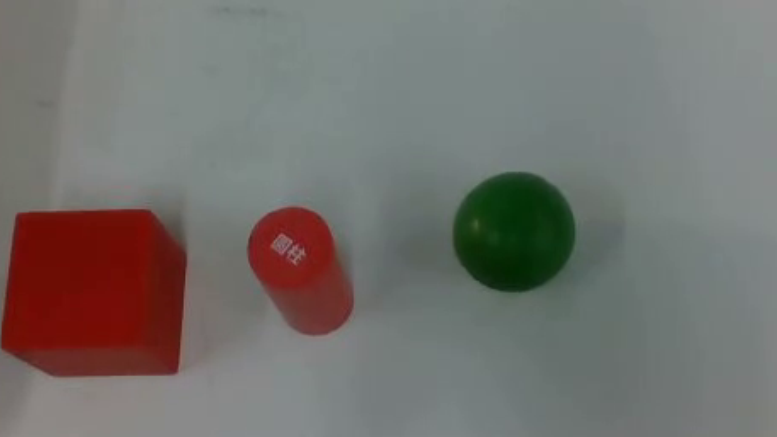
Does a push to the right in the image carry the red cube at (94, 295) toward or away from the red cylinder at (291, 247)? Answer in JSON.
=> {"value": "toward"}
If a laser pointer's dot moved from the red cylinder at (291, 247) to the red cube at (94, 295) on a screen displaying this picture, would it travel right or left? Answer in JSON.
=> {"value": "left"}
